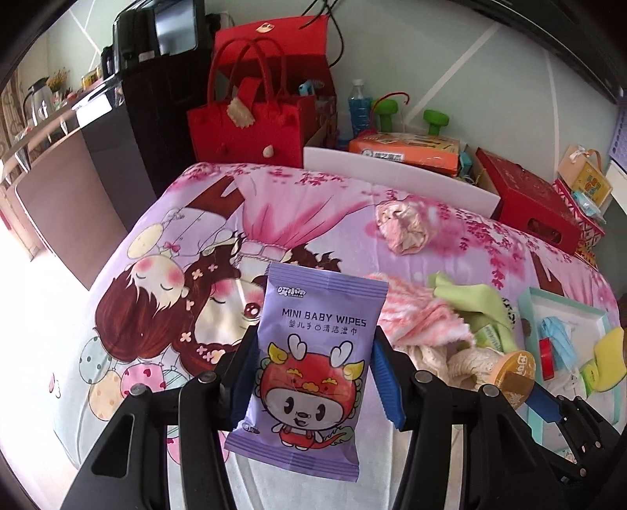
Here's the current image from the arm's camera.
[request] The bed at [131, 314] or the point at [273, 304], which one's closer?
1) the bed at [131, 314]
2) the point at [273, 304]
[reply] 2)
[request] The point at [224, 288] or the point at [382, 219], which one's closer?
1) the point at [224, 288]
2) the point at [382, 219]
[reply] 1)
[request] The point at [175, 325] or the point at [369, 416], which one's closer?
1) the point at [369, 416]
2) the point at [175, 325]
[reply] 1)
